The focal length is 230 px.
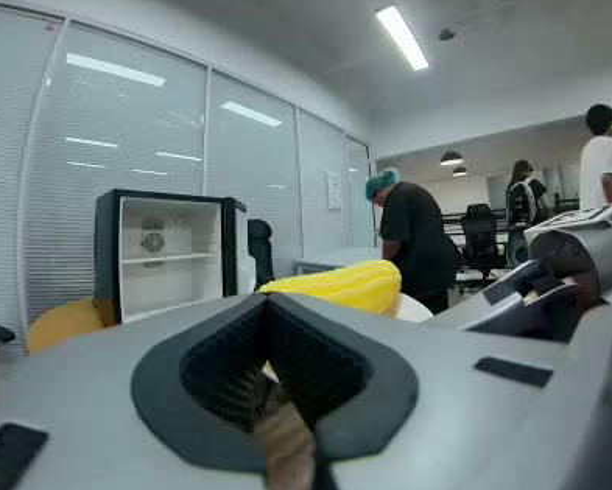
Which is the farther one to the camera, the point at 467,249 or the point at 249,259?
the point at 467,249

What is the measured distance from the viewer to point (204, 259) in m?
0.89

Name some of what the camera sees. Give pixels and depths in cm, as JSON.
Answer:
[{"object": "corn", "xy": [338, 285], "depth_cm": 16.6}]

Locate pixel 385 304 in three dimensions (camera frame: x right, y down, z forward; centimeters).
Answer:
(6.2, 4.7, 18.8)

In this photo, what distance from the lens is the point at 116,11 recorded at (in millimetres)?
696

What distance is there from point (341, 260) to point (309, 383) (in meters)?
1.99

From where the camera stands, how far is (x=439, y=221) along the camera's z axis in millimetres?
1312

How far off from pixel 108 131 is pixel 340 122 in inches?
107.93

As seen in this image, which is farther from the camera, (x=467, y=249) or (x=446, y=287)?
(x=467, y=249)

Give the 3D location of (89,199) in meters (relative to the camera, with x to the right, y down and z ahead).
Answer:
(-1.095, -0.167, 0.887)

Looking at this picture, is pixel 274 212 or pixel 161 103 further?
pixel 274 212

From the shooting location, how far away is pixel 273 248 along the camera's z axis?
1974mm

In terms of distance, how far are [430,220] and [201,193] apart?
140.3 centimetres

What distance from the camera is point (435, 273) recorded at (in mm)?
1255

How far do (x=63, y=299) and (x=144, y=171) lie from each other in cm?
82.4

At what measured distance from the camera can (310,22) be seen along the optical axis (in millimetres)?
1679

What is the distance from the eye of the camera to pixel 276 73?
1.90 metres

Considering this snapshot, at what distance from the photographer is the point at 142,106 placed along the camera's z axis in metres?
1.02
